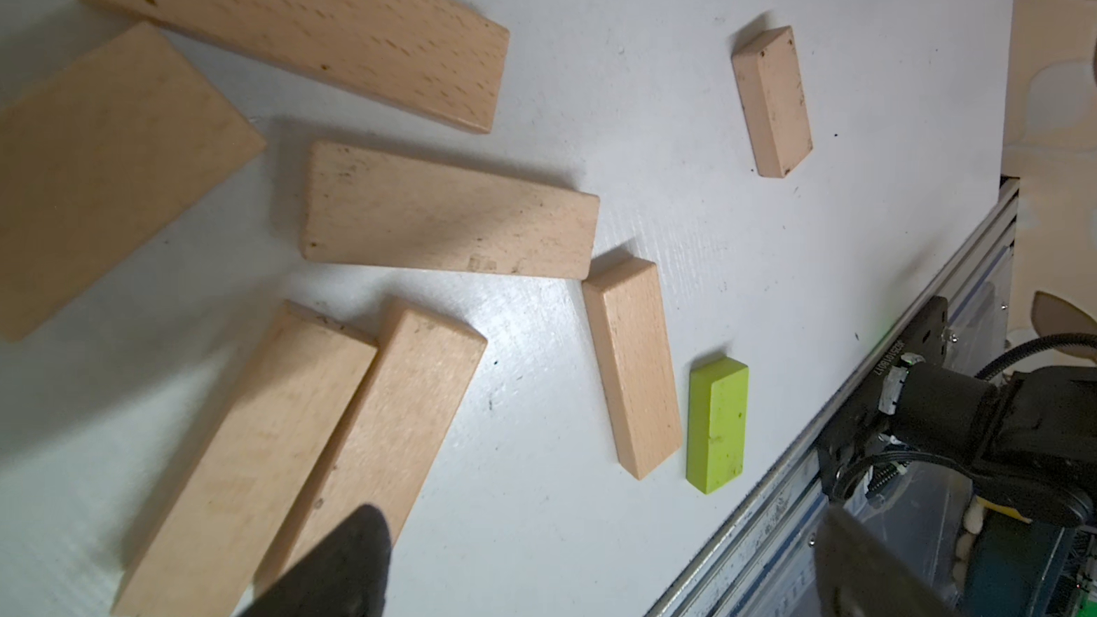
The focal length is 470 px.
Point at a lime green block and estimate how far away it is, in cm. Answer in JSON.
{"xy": [719, 382], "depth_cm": 22.9}
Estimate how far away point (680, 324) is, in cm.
22.4
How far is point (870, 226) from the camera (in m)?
0.322
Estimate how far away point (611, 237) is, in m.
0.190
